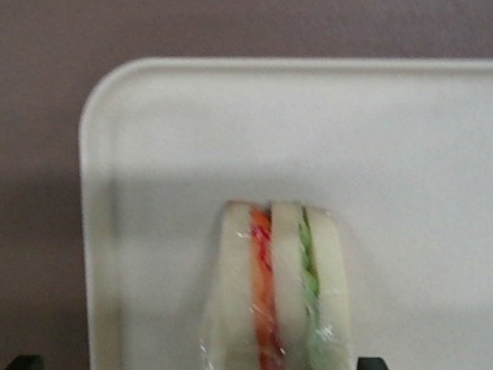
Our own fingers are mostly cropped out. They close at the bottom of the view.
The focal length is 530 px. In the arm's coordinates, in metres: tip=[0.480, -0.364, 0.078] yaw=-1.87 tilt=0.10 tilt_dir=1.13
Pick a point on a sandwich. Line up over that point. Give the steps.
Sandwich: at (276, 324)
Going straight down, the gripper lands at: (219, 323)
Offset right in the image ≈ 0.021 m
Offset up in the image ≈ 0.000 m
Image right, in the arm's axes = (cos(yaw), sin(yaw)) = (cos(-1.87), sin(-1.87)) = (-0.295, -0.956)
Image up, in the arm's axes = (-sin(yaw), cos(yaw)) = (0.956, -0.295)
Move = offset right × image right + offset up × image up = 0.021 × (-0.295, -0.956) + 0.000 × (0.956, -0.295) = (-0.006, -0.020) m
New position = tip + move = (0.480, -0.364) + (-0.006, -0.020) = (0.474, -0.384) m
Distance to move = √((-0.006)² + (-0.020)²) = 0.021 m
Already lined up (within 0.02 m)? 0.021 ≥ 0.02, so no
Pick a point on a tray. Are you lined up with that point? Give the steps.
Tray: at (486, 201)
Going straight down, the gripper lands at: (219, 323)
Offset right in the image ≈ 0.108 m
Offset up in the image ≈ 0.039 m
Image right, in the arm's axes = (cos(yaw), sin(yaw)) = (cos(-1.87), sin(-1.87)) = (-0.295, -0.956)
Image up, in the arm's axes = (-sin(yaw), cos(yaw)) = (0.956, -0.295)
Move = offset right × image right + offset up × image up = 0.108 × (-0.295, -0.956) + 0.039 × (0.956, -0.295) = (0.005, -0.115) m
New position = tip + move = (0.480, -0.364) + (0.005, -0.115) = (0.485, -0.479) m
Distance to move = √(0.005² + (-0.115)²) = 0.115 m
Lined up (within 0.02 m)? 0.115 ≥ 0.02, so no
